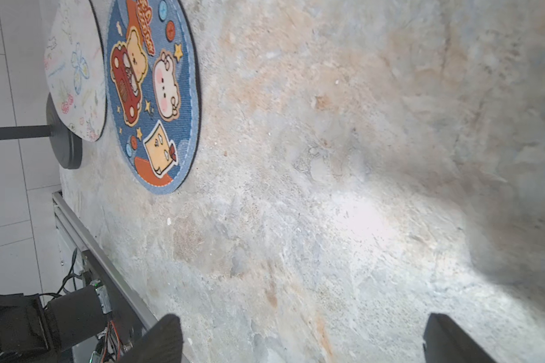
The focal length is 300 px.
Operator: how far left right up down to get on the cartoon coaster at (152, 87)
A) 13.7 cm to the right; 1.9 cm up
B) 13.7 cm to the left; 1.9 cm up
Robot: B
Operator: How much does the wrist need to advance for the fingertips to be even with the cartoon coaster at (152, 87)?
A) 11.6 cm
B) 19.4 cm
Robot: B
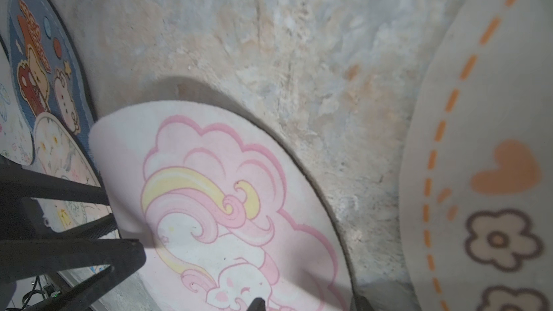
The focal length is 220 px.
Operator: how far left right up down to get on the sheep-print coaster at (517, 179)
A) 5.6 cm to the right; 6.0 cm down
B) 5.6 cm to the left; 6.0 cm down
C) 5.6 cm to the right; 6.0 cm up
D) 5.6 cm to the left; 6.0 cm up
Robot: C
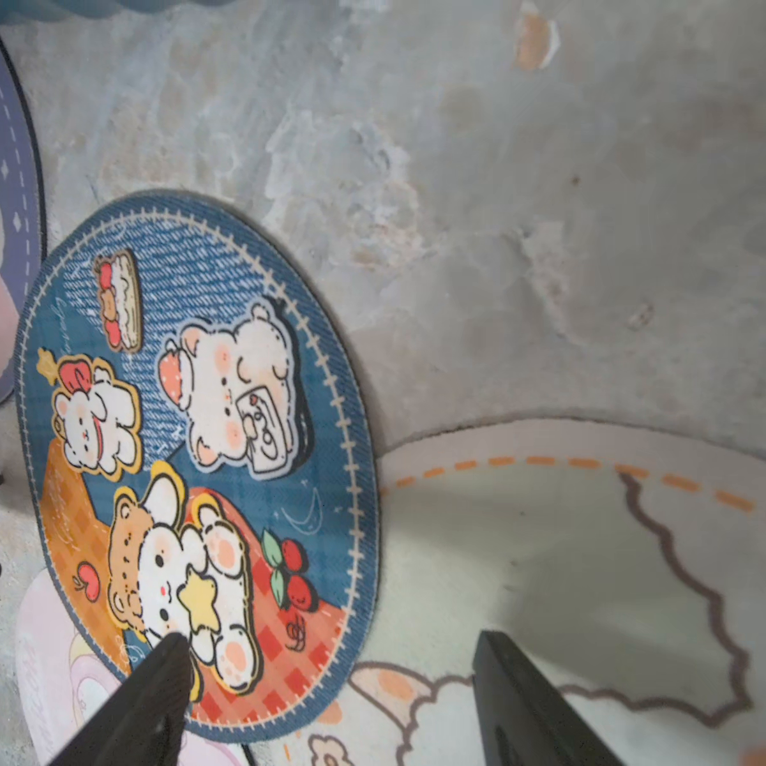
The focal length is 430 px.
Operator: how far left right up down to get on the sheep-print coaster at (194, 421)
A) 4.9 cm to the left; 1.6 cm up
B) 4.9 cm to the right; 1.6 cm up
Robot: A
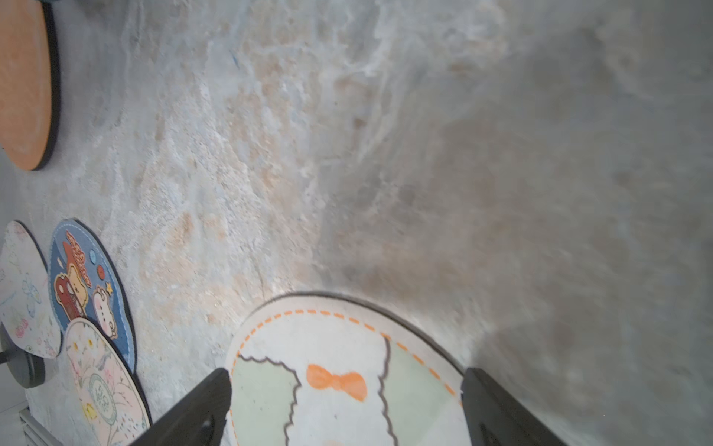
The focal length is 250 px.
Operator: how far left right up down to get on the cartoon coaster at (338, 378)
A) 0.6 cm to the left; 3.5 cm up
B) 0.6 cm to the left; 3.5 cm down
Robot: B
